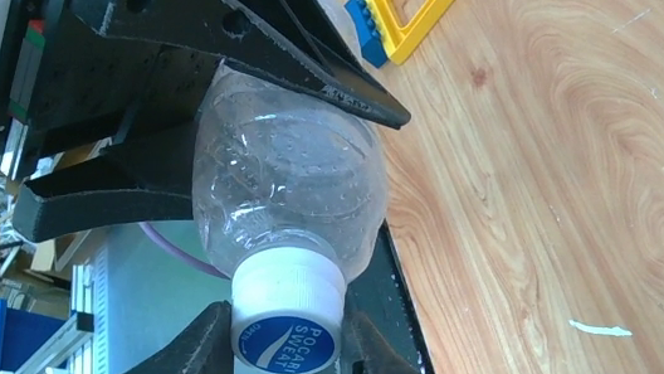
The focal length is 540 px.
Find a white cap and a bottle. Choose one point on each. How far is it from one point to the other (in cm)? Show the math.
White cap: at (287, 285), depth ≈ 13.4 cm
Bottle: at (291, 190), depth ≈ 16.1 cm
Gap across the image ≈ 2.6 cm
Depth gap = 16.1 − 13.4 = 2.7 cm
Straight-line distance = √(gap across the image² + depth gap²) = √(2.6² + 2.7²) = 3.7 cm
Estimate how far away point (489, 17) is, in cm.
41.7
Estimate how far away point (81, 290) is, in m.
0.872
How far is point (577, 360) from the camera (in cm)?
31.0
